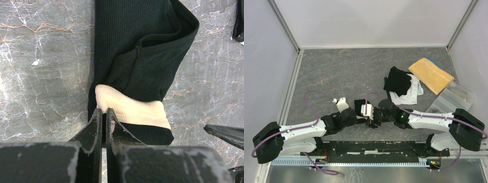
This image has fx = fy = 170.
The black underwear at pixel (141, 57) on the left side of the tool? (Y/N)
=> N
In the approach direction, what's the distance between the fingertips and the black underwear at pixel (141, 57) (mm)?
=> Around 39 mm forward.
